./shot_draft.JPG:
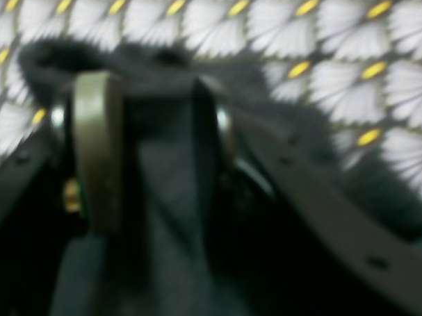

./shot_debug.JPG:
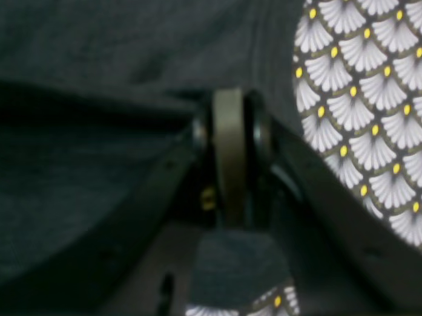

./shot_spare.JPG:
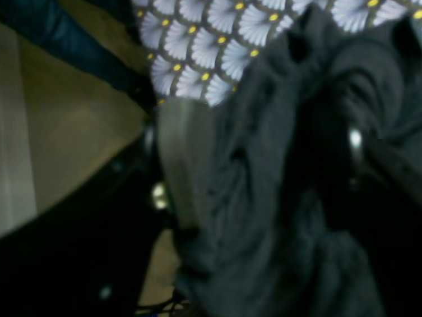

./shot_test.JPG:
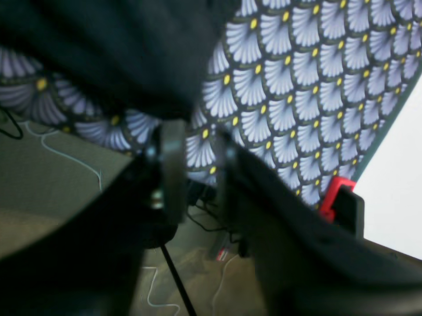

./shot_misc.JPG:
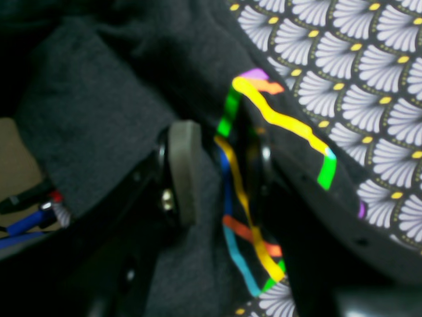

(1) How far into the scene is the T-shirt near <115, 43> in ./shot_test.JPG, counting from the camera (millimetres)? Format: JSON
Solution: {"result_mm": 112}
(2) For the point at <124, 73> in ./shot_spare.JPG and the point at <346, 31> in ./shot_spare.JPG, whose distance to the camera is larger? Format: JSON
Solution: {"result": "point at <124, 73> in ./shot_spare.JPG"}
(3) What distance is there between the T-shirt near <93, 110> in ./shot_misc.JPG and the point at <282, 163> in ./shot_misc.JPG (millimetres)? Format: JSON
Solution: {"result_mm": 120}
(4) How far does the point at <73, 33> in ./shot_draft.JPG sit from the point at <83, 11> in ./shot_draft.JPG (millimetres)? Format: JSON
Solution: {"result_mm": 11}
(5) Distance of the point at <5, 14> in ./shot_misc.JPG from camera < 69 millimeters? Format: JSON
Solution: {"result": false}
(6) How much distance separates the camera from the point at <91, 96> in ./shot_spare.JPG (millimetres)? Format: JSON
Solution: {"result_mm": 1379}
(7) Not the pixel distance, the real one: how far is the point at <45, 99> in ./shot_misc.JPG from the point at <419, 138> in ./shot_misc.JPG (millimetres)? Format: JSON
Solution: {"result_mm": 229}
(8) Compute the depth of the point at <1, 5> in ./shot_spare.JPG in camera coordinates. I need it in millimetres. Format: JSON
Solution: {"result_mm": 661}
